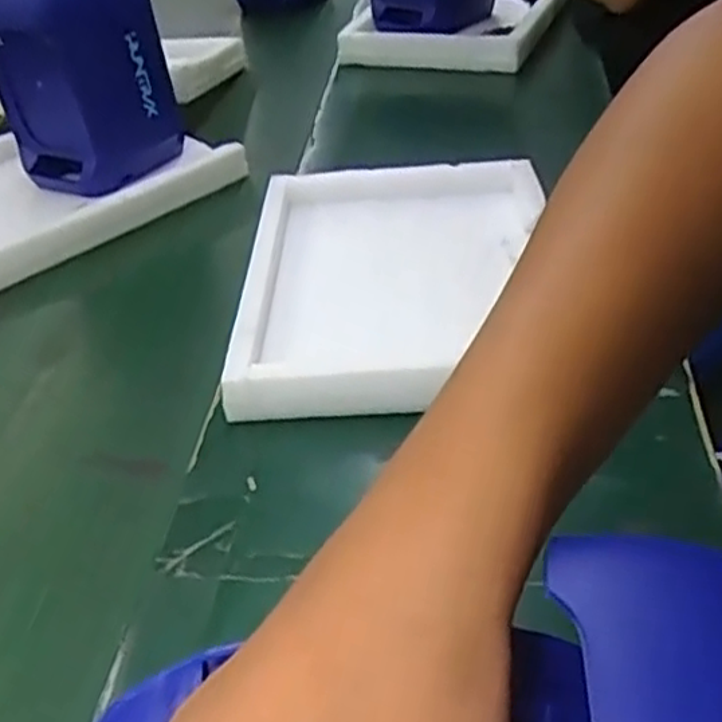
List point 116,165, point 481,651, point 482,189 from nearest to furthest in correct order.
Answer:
point 481,651, point 482,189, point 116,165

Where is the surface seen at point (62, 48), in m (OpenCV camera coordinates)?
(-0.324, -0.338, 0.946)

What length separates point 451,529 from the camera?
196 millimetres

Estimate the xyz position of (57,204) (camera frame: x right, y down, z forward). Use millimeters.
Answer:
(-378, -194, 1075)

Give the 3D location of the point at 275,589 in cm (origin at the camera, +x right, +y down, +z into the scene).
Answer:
(-5.8, 15.6, 57.7)

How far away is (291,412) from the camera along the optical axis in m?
0.702

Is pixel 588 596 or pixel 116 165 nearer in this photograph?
pixel 588 596

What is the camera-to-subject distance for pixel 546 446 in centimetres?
21.0

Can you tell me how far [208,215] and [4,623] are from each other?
61.3cm

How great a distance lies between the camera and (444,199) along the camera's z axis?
92.6cm

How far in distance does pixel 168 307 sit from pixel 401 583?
81.4cm

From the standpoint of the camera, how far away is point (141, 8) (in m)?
1.024

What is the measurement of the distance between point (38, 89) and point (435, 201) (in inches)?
19.27

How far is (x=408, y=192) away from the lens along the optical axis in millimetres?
938

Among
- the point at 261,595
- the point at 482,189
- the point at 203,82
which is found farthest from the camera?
the point at 203,82

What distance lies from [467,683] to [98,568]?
479 mm

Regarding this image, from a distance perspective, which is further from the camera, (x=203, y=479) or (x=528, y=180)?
(x=528, y=180)

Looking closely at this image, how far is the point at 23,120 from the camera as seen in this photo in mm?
1070

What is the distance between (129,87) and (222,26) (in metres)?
0.910

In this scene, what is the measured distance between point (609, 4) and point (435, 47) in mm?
280

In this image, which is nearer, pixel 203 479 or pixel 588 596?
pixel 588 596

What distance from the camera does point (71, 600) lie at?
595mm

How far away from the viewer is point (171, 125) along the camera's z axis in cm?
110.4
